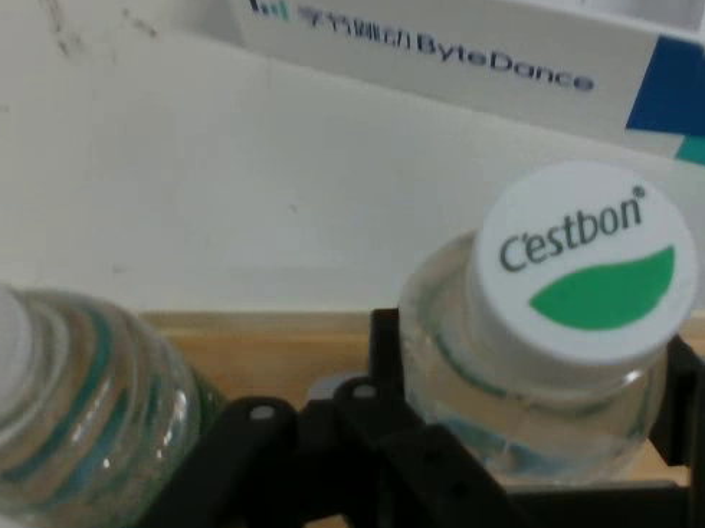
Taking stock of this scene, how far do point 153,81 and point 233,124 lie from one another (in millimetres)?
45

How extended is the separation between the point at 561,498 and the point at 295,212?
0.871ft

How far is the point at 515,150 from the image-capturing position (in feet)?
1.227

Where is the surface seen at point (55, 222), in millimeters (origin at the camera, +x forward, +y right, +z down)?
(377, -127, -18)

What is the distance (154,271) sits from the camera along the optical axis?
14.34 inches

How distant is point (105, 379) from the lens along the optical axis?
205 millimetres

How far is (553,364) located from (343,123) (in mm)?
274

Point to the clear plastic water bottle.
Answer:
[527, 396]

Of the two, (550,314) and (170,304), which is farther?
(170,304)

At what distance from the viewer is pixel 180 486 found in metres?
0.119

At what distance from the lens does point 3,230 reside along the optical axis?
1.236 ft

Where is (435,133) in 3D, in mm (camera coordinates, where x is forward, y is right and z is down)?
(380, 36, -58)

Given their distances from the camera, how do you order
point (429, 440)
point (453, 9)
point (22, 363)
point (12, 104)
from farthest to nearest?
point (12, 104)
point (453, 9)
point (22, 363)
point (429, 440)

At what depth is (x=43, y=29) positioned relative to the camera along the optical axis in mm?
416

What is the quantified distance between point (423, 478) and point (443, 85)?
28.8 cm

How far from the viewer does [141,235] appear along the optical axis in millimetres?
371

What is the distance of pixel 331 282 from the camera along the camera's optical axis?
1.170ft

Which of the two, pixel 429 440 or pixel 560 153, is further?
pixel 560 153
